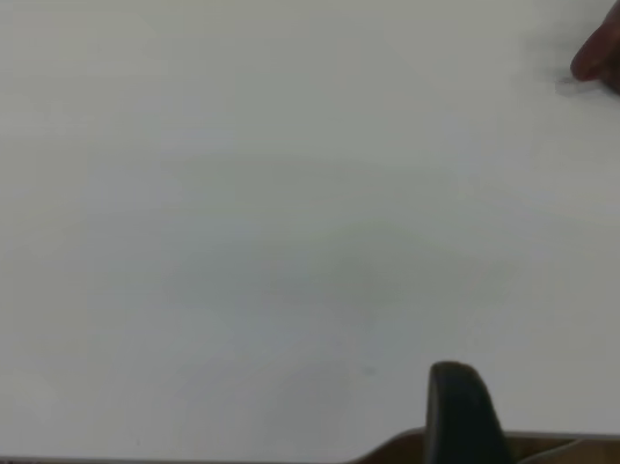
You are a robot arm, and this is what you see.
Depth comparison of the spot at <489, 71> and the spot at <4, 247>: the farther is the spot at <489, 71>.
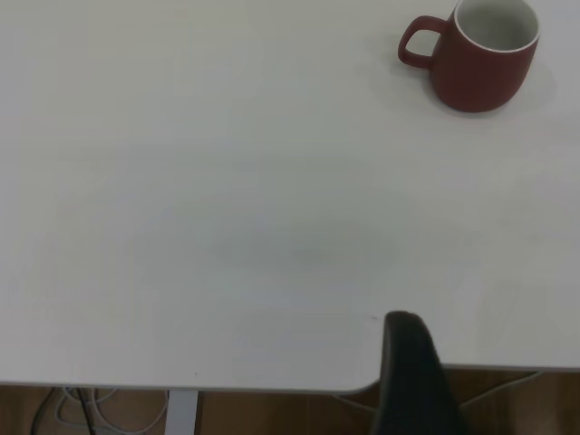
Depth comparison of the spot at <192, 30> and the spot at <309, 302>: the farther is the spot at <192, 30>.
